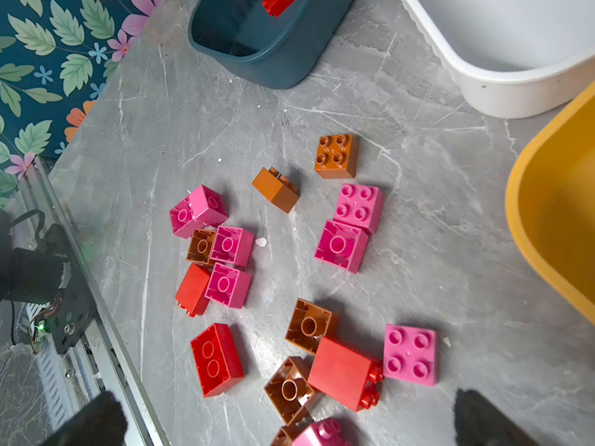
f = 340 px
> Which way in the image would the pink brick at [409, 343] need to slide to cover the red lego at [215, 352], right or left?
left
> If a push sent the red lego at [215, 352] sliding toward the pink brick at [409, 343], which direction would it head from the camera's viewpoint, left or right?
right
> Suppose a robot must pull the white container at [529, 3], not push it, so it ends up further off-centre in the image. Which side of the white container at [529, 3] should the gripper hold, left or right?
right
